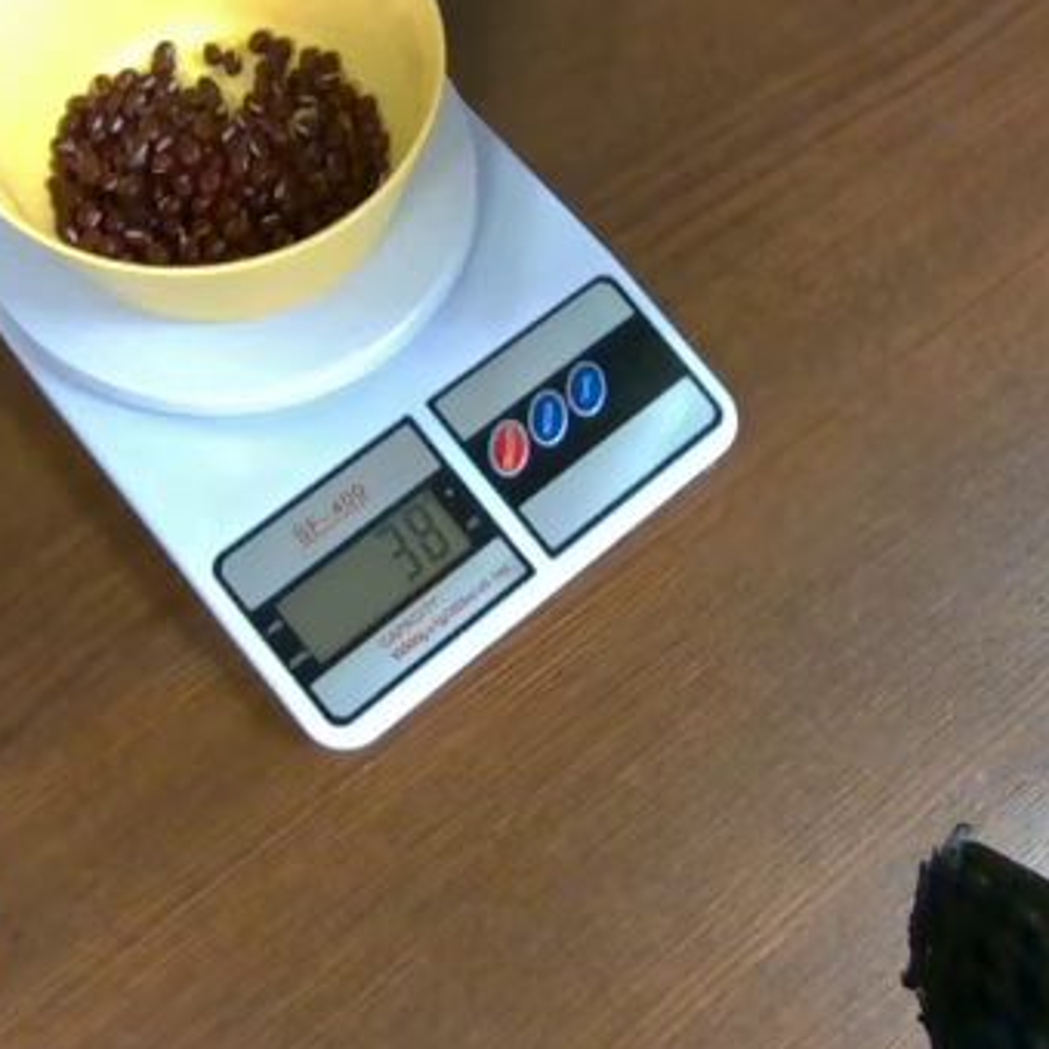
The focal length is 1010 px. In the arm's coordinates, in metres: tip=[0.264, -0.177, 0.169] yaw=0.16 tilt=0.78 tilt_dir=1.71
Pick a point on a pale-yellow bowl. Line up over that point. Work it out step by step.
Pale-yellow bowl: pixel (35, 32)
Spot straight below the gripper: (443, 872)
Error right in the image ≈ -0.109 m
Error up in the image ≈ 0.203 m
Image right, in the arm's axes = (cos(yaw), sin(yaw)) = (cos(0.16), sin(0.16)) = (0.987, 0.159)
Image up, in the arm's axes = (-sin(yaw), cos(yaw)) = (-0.159, 0.987)
Move = error right × image right + error up × image up = -0.109 × (0.987, 0.159) + 0.203 × (-0.159, 0.987) = (-0.140, 0.183) m
New position = tip + move = (0.264, -0.177) + (-0.140, 0.183) = (0.124, 0.006) m
Length of the move = √((-0.140)² + 0.183²) = 0.230 m
Already lined up (within 0.02 m)? 0.230 ≥ 0.02, so no
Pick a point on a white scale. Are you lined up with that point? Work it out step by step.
White scale: pixel (384, 455)
Spot straight below the gripper: (443, 872)
Error right in the image ≈ -0.018 m
Error up in the image ≈ 0.108 m
Image right, in the arm's axes = (cos(yaw), sin(yaw)) = (cos(0.16), sin(0.16)) = (0.987, 0.159)
Image up, in the arm's axes = (-sin(yaw), cos(yaw)) = (-0.159, 0.987)
Move = error right × image right + error up × image up = -0.018 × (0.987, 0.159) + 0.108 × (-0.159, 0.987) = (-0.035, 0.104) m
New position = tip + move = (0.264, -0.177) + (-0.035, 0.104) = (0.229, -0.073) m
Length of the move = √((-0.035)² + 0.104²) = 0.110 m
Lined up (within 0.02 m)? 0.110 ≥ 0.02, so no
